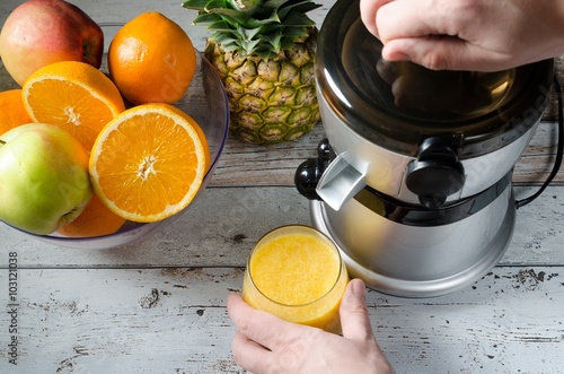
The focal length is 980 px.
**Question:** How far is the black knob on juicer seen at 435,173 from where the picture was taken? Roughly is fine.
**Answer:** 0.65 metres

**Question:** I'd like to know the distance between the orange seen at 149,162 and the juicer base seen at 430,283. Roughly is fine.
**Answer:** 0.25 metres

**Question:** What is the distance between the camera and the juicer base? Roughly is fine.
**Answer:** 0.80 metres

